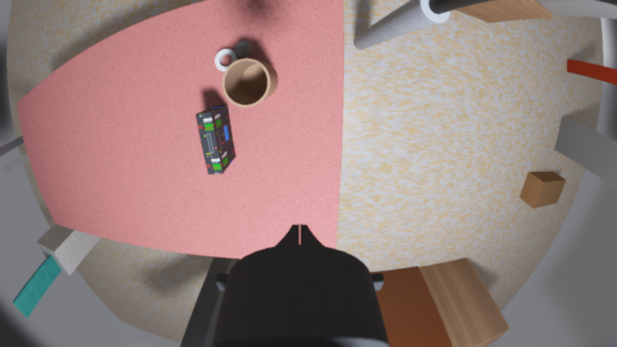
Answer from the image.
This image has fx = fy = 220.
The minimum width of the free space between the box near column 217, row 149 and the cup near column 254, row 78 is 5.0 cm.
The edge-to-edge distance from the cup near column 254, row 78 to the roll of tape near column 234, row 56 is 2.1 cm.
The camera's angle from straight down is 25°.
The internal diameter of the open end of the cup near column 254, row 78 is 8.2 cm.
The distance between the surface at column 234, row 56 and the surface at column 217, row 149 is 21.4 cm.
